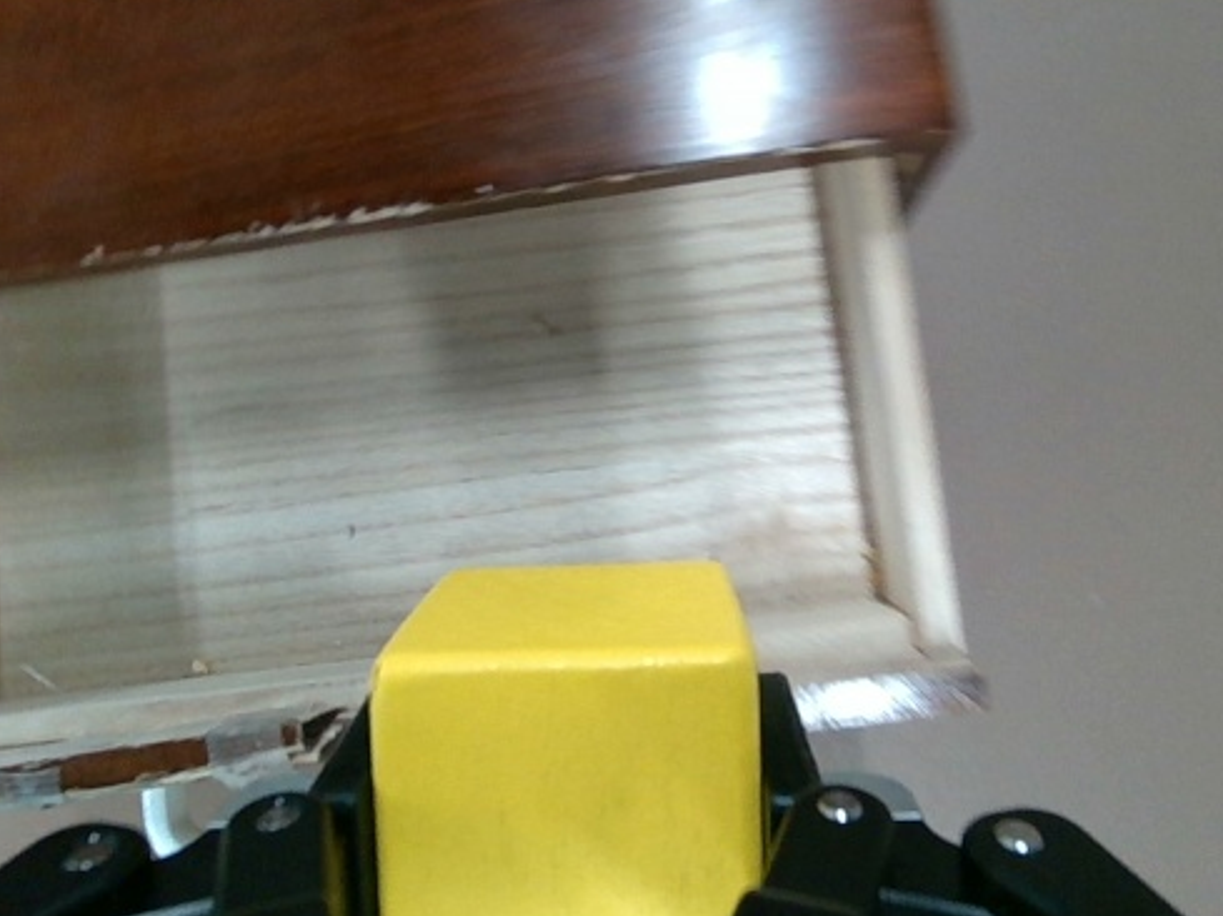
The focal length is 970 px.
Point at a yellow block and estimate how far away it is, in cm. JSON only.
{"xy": [571, 789], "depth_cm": 12.7}
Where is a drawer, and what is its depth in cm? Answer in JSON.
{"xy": [153, 499], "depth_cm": 34.4}
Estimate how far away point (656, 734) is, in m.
0.13
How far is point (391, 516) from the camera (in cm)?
33.8
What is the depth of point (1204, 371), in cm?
43.9
